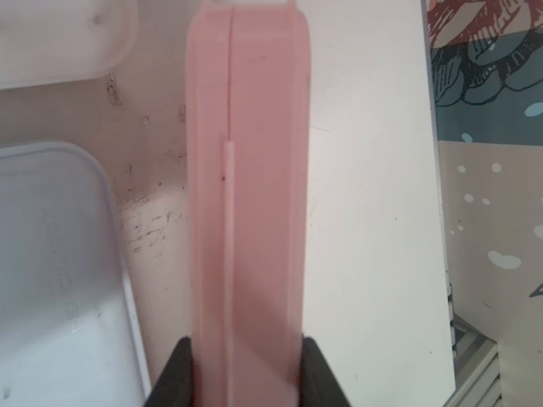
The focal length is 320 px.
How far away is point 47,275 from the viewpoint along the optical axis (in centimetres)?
10.9

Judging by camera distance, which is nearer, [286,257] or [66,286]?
[286,257]

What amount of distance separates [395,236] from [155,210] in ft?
0.605

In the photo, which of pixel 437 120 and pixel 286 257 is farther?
pixel 437 120

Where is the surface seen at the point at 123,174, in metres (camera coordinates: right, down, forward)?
(-0.064, -0.012, 0.136)

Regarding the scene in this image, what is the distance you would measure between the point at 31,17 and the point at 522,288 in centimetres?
42.7

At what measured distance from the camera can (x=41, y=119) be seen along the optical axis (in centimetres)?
11.5

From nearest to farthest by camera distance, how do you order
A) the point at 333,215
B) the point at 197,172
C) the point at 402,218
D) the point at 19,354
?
the point at 197,172 → the point at 19,354 → the point at 333,215 → the point at 402,218

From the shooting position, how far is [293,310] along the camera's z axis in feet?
0.256

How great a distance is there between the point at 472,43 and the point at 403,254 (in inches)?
7.28

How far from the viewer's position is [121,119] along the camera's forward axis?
0.428 feet

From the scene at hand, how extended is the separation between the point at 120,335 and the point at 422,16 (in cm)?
26.3

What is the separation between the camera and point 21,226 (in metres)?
0.102

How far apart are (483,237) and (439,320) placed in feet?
0.331

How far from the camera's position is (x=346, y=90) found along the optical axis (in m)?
0.202

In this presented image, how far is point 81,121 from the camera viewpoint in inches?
4.83

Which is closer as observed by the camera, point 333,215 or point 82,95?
point 82,95

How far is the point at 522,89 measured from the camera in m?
0.276

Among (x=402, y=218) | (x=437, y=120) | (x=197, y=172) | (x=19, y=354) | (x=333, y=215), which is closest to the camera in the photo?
(x=197, y=172)

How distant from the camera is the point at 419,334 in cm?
30.1

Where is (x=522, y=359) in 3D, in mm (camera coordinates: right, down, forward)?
(262, 151, 383)

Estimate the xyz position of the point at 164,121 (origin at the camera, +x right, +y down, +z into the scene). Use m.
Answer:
(-0.048, -0.035, 0.141)
